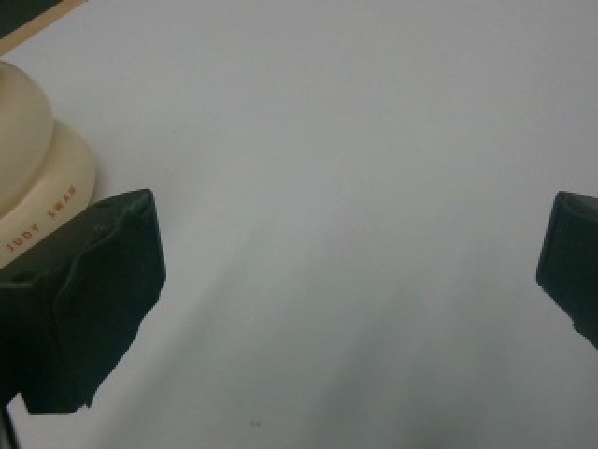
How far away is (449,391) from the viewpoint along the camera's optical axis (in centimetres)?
12.4

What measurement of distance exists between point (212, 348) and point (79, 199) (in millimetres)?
102

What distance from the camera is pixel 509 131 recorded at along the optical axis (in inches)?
7.16

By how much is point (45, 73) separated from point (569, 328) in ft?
1.200

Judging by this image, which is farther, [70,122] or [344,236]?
[70,122]

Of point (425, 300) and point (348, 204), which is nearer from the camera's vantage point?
point (425, 300)

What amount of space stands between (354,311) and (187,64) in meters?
0.216

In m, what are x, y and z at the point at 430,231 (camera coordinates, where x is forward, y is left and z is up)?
(0.160, -0.053, -0.003)

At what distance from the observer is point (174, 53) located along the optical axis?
0.294 meters

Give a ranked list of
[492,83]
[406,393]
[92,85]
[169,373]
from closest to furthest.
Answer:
[406,393]
[169,373]
[492,83]
[92,85]

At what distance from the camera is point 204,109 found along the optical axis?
0.244 meters

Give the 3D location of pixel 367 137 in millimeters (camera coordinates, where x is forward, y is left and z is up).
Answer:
(200, -34, 43)

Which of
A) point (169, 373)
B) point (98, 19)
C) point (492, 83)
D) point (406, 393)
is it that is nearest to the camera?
point (406, 393)

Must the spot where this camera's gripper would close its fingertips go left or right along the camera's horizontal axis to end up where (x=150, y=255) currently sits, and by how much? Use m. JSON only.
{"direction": "left", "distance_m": 0.047}

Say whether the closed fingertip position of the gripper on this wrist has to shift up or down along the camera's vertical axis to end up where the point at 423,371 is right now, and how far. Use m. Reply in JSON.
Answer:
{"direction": "down", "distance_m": 0.046}

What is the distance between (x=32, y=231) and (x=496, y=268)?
0.624ft

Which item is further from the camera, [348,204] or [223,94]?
[223,94]

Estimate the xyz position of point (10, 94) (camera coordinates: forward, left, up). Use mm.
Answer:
(167, 114, 52)

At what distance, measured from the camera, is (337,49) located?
25.3cm

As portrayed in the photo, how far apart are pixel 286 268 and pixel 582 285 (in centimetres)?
10.7

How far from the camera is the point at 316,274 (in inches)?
6.30

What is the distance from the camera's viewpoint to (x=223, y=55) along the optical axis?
27.8 cm

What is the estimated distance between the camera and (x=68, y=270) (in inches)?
2.61

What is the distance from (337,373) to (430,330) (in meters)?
0.035

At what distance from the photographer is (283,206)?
0.604 feet

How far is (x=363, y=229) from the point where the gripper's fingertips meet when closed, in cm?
5.8

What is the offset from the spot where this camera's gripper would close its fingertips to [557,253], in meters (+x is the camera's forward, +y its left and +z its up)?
(-0.028, -0.039, -0.004)
